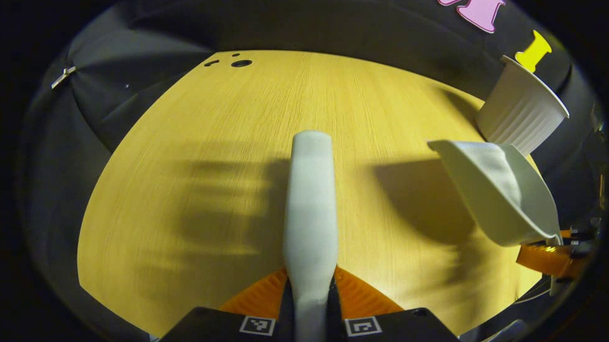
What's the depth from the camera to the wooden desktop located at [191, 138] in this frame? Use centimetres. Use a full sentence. The wooden desktop located at [191, 138] appears at a camera distance of 26.9 centimeters.
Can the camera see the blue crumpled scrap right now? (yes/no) No.
